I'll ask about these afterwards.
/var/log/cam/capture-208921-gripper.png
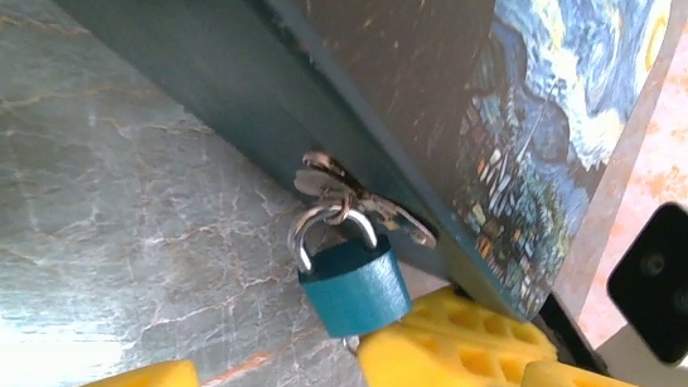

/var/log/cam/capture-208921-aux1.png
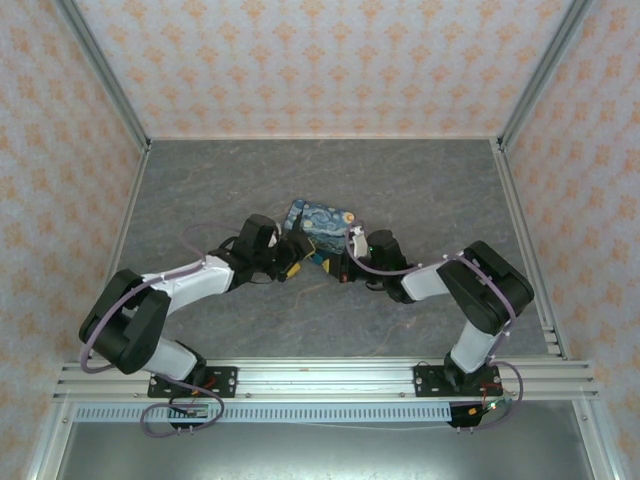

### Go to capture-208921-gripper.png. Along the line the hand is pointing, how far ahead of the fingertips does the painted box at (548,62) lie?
approx. 1.7 in

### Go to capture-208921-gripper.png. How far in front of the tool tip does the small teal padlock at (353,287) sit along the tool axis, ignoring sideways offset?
approx. 1.2 in

